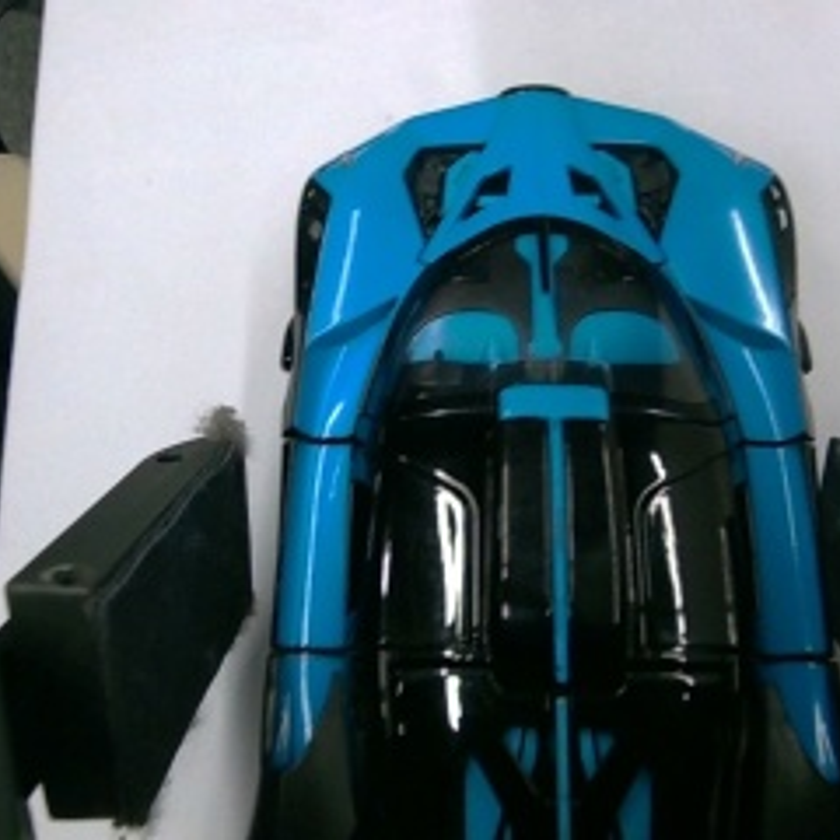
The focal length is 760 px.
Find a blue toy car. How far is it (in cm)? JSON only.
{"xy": [554, 673], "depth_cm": 6.4}
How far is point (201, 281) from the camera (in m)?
0.128
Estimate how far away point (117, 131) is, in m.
0.140
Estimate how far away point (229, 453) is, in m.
0.087
